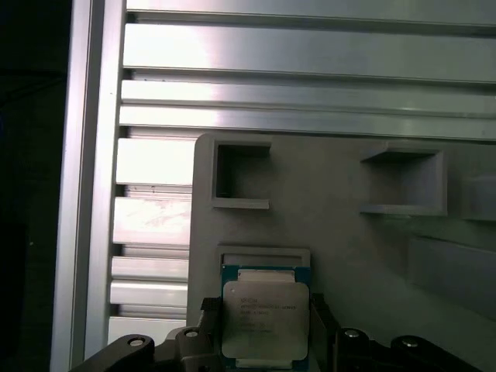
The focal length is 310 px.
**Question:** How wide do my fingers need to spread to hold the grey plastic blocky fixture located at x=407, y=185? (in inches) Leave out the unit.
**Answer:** 1.8

